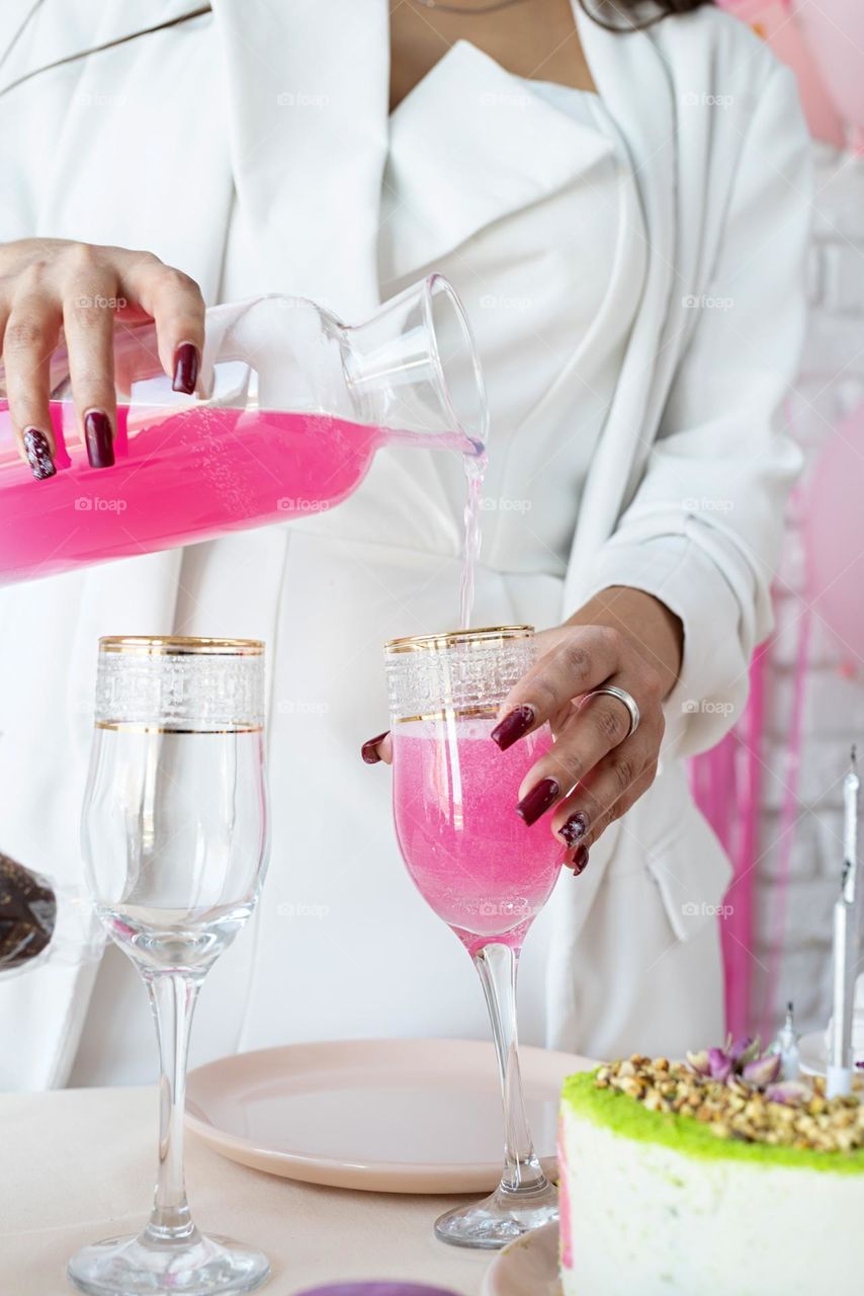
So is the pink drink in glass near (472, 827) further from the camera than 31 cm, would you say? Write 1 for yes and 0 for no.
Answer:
1
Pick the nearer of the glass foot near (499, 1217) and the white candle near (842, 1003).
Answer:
the white candle
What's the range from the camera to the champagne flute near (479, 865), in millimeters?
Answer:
approx. 711 mm
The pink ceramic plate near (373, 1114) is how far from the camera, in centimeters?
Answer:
approx. 83.3 cm
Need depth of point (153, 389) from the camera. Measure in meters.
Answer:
approx. 0.760 m
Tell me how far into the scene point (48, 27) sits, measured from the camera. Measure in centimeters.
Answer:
approx. 104.4 cm
